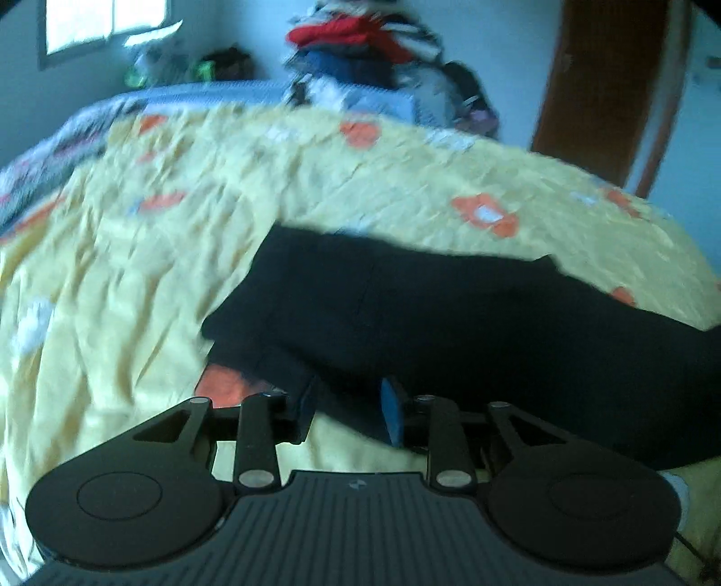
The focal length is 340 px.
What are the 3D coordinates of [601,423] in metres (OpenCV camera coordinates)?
(0.183, 0.090, 0.189)

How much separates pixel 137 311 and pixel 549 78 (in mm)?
2550

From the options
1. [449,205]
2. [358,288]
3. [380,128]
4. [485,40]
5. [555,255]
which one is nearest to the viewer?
[358,288]

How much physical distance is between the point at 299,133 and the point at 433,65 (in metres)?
1.678

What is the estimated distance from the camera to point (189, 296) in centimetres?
25.0

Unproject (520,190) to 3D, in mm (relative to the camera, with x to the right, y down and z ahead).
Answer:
(256, -174, 460)

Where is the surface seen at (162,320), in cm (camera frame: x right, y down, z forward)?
(-15.1, 1.4, 23.1)

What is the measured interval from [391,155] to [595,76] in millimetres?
2251

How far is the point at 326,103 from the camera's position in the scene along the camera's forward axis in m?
0.792

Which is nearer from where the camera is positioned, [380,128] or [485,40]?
[380,128]

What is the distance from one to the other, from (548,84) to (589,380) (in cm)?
238.7

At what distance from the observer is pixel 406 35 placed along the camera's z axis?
146.5 cm

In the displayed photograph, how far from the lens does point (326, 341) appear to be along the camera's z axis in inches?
8.90

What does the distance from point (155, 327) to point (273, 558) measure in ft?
0.775

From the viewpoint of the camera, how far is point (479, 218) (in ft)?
1.249

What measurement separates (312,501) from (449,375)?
0.576 ft

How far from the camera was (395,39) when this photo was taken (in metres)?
1.439

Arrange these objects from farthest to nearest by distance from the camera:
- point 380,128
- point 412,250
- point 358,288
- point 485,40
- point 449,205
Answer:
1. point 485,40
2. point 380,128
3. point 449,205
4. point 412,250
5. point 358,288

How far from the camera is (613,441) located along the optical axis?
0.174m

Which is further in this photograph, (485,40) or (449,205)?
(485,40)

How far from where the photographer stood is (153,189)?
0.372 m

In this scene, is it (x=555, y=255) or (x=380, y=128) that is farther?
(x=380, y=128)

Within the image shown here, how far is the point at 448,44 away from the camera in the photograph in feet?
5.602
